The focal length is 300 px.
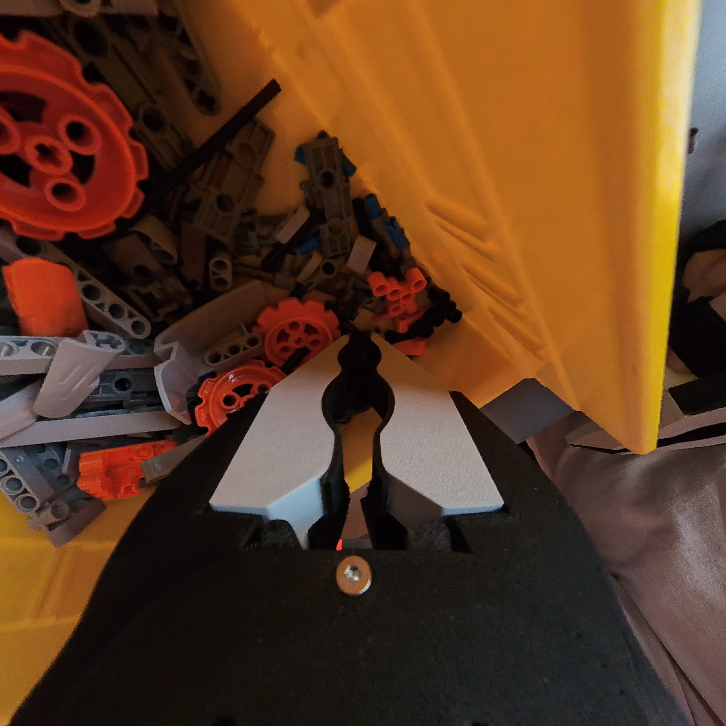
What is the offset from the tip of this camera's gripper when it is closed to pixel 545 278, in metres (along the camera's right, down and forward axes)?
(0.036, -0.002, -0.094)

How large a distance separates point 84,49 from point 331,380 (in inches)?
3.76

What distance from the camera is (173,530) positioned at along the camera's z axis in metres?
0.06

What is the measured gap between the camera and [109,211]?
0.253 feet

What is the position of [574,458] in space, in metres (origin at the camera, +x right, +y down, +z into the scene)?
(0.218, 0.099, 0.315)

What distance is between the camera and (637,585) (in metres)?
0.24

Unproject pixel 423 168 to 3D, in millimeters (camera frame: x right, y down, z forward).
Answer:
(13, -40, 63)

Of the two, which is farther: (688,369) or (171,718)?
(688,369)

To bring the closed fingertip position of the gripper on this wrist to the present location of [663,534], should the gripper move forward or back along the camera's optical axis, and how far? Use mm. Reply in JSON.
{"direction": "forward", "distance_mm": 88}

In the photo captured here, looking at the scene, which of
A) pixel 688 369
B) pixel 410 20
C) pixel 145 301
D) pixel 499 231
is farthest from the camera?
pixel 688 369

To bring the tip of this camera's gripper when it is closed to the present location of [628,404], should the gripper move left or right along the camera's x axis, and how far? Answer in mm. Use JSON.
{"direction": "right", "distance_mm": 66}

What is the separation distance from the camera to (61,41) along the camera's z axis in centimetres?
6.4

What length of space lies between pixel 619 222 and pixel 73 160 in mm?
113

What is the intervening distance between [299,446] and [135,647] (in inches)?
1.68

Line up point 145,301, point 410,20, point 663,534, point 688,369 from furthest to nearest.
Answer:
point 663,534
point 688,369
point 145,301
point 410,20

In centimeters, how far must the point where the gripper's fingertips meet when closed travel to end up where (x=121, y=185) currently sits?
10.2

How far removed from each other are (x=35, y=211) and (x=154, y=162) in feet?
0.11

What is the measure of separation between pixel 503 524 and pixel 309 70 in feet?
0.37

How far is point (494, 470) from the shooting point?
72 millimetres

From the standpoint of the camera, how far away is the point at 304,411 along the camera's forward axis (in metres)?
0.09

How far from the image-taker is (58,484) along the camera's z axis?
0.12 m

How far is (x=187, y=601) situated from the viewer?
0.05 meters

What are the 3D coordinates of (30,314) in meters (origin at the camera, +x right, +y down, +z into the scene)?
(-0.085, -0.013, 0.078)

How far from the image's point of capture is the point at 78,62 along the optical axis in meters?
0.06

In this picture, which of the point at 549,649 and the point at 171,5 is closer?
the point at 549,649

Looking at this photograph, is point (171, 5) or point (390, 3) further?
point (171, 5)

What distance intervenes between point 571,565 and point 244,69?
142 millimetres
